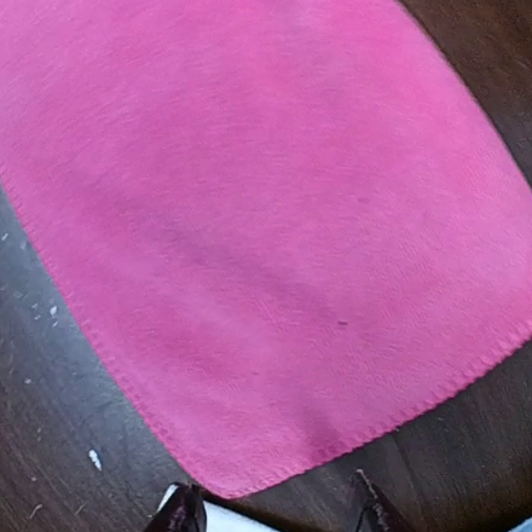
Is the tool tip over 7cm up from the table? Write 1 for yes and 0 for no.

0

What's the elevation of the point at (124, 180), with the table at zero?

0.0cm

